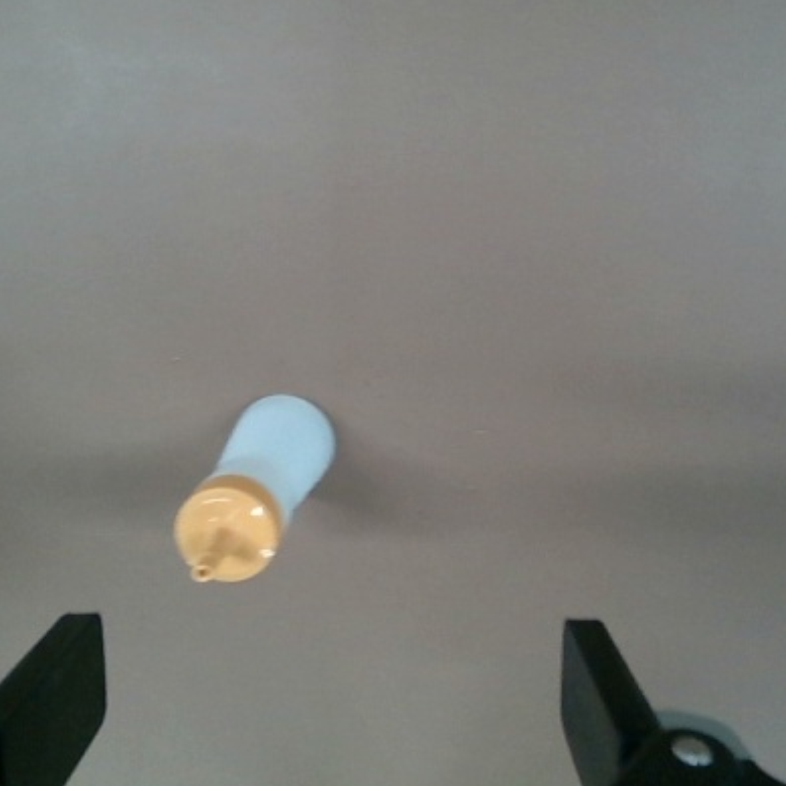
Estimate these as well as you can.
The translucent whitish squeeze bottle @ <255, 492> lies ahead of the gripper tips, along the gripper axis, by 23.8 centimeters.
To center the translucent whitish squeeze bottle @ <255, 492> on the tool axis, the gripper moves 5.7 centimeters left and 4.1 centimeters down.
